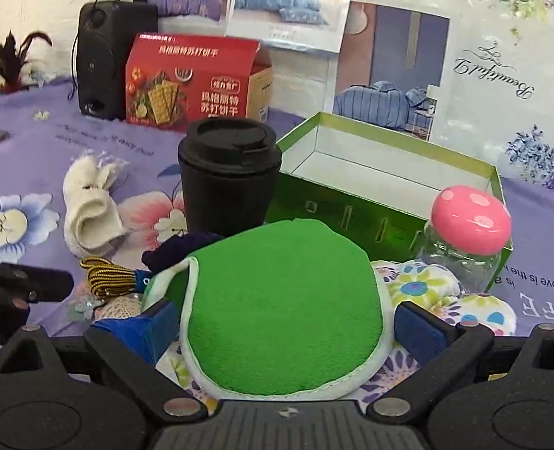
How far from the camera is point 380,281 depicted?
0.151 meters

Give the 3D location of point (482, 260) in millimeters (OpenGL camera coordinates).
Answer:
(152, -27, -232)

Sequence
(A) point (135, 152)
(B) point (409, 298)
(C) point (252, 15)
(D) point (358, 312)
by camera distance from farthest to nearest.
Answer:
(C) point (252, 15), (A) point (135, 152), (B) point (409, 298), (D) point (358, 312)

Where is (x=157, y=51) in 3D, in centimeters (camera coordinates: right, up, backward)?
(-20.0, 28.5, -51.8)

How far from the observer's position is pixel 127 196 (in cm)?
39.6

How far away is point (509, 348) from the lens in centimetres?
7.4

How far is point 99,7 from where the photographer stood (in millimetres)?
491

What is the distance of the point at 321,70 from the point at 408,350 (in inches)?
21.83

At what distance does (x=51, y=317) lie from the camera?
0.238 meters

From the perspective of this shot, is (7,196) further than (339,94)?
No

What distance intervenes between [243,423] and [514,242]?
485 mm

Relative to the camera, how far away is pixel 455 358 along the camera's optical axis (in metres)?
0.070

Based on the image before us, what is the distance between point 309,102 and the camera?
61.3cm

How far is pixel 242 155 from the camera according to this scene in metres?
0.259

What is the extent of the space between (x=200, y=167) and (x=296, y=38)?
0.389 meters

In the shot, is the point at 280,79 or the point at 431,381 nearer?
the point at 431,381

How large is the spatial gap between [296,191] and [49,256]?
0.842 ft

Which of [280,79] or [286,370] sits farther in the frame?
[280,79]

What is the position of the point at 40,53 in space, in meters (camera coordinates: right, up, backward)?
(-0.639, 0.450, -0.721)

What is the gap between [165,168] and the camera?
18.18 inches

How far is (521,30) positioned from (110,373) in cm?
62.9

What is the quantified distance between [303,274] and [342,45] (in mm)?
501

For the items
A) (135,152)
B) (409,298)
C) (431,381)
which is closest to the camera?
(431,381)
